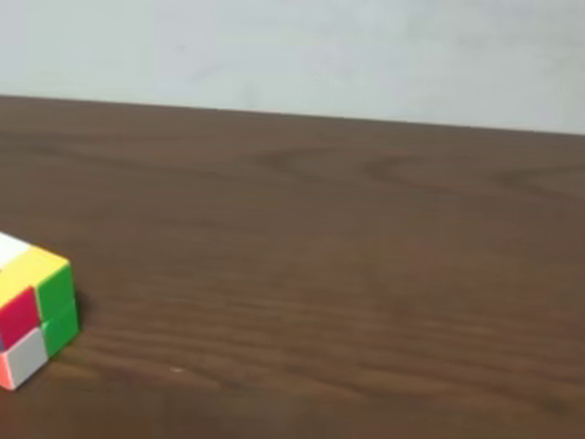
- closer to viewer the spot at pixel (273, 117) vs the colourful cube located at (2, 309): The colourful cube located at (2, 309)
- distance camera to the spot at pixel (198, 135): 56.3 cm
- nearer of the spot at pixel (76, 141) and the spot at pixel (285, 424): The spot at pixel (285, 424)
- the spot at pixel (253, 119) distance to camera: 59.8 cm
